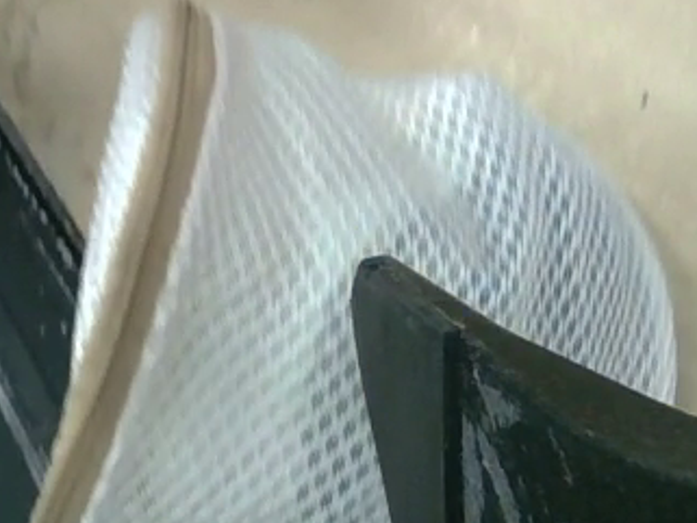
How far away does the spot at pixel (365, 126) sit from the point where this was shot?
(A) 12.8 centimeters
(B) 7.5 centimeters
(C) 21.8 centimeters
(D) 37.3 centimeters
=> C
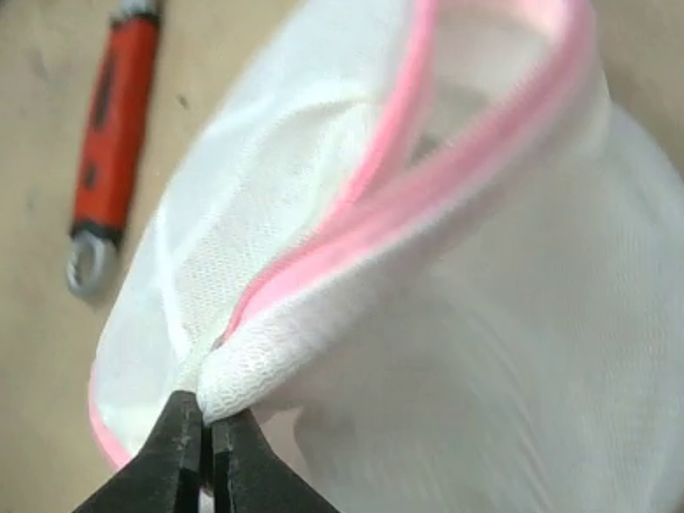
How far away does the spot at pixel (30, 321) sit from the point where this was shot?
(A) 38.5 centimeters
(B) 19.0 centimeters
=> A
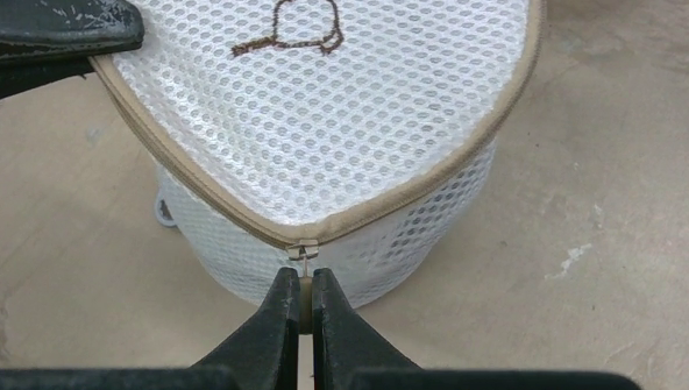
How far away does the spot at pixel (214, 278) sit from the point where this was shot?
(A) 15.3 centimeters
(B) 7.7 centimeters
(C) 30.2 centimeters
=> C
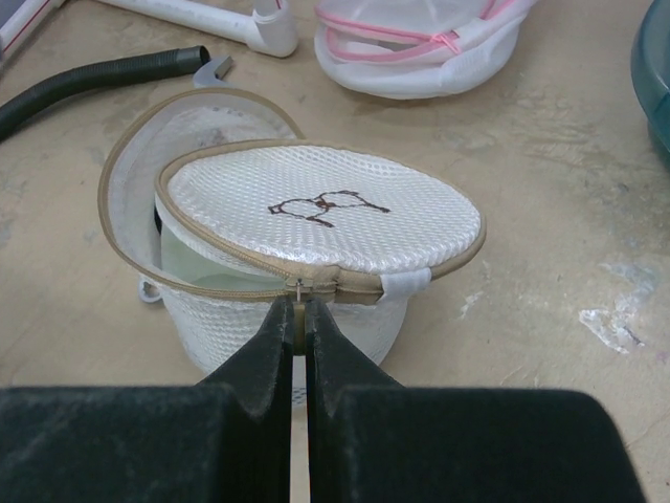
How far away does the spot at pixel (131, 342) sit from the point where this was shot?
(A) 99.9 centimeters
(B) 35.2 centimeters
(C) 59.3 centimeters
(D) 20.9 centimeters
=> B
